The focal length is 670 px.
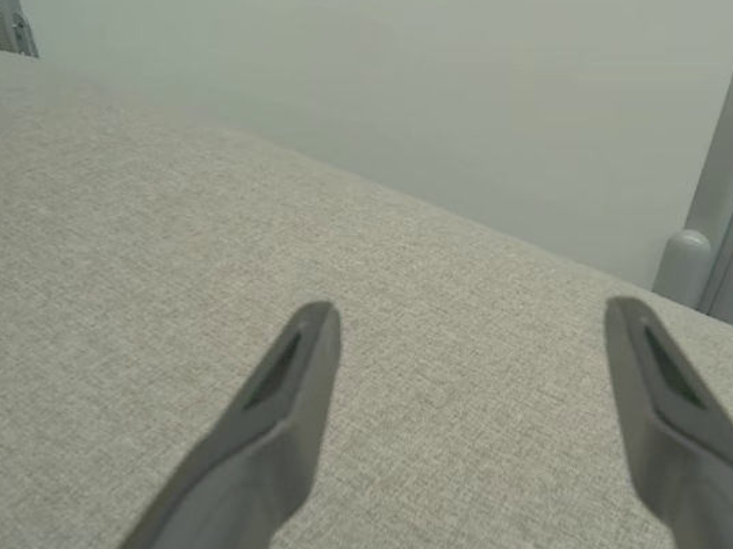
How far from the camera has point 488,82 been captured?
59.9cm

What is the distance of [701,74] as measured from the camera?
48.5 cm

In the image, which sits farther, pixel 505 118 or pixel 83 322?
pixel 505 118

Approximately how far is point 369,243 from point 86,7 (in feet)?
2.506

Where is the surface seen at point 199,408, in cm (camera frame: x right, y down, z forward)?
(-5.2, 4.2, 22.0)

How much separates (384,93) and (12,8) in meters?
0.619

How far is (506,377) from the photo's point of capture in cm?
23.3

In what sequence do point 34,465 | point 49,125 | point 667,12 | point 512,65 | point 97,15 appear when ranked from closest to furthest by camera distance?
point 34,465
point 49,125
point 667,12
point 512,65
point 97,15

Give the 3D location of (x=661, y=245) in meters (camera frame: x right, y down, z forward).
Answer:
(0.265, -0.026, 0.574)

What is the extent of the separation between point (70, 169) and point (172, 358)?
0.162 metres

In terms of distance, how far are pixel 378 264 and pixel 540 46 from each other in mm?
353

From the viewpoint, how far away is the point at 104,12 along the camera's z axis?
0.879 m

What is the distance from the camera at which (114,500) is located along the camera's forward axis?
0.193 metres

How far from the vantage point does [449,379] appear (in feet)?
0.758

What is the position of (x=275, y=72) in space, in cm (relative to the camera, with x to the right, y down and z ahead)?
(-9.9, -22.4, 75.3)

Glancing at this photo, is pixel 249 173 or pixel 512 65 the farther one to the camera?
pixel 512 65

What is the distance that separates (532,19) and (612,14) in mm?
69

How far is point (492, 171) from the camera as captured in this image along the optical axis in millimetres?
644

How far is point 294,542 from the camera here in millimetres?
181

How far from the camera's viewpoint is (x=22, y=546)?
182 mm

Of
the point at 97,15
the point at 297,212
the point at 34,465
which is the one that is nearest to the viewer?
the point at 34,465

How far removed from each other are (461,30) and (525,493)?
49.0 cm

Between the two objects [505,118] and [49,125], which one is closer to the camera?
[49,125]
